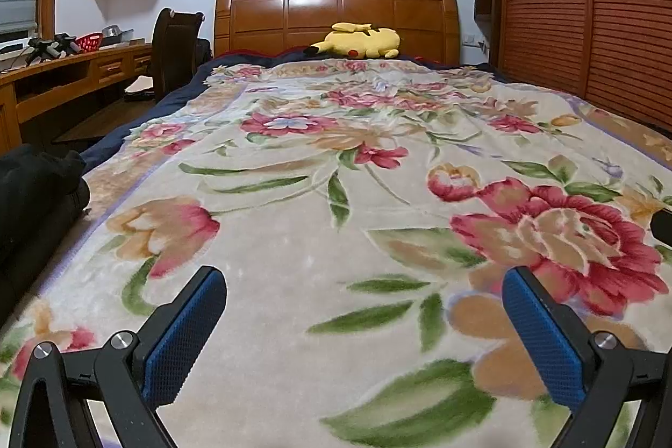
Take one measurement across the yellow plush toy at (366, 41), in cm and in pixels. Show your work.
True span ≈ 38.7 cm
Edges: (323, 39), (400, 44)
Apparent span = √((400 − 323)² + (44 − 39)²) = 77 px
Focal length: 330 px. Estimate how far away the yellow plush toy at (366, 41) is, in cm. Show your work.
Depth = focal length × true span / apparent span = 330 × 38.7 / 77 = 165.9 cm
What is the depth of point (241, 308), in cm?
22.4
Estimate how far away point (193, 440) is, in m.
0.120
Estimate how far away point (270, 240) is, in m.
0.307
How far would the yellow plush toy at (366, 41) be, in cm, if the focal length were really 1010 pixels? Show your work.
Depth = focal length × true span / apparent span = 1010 × 38.7 / 77 = 507.6 cm
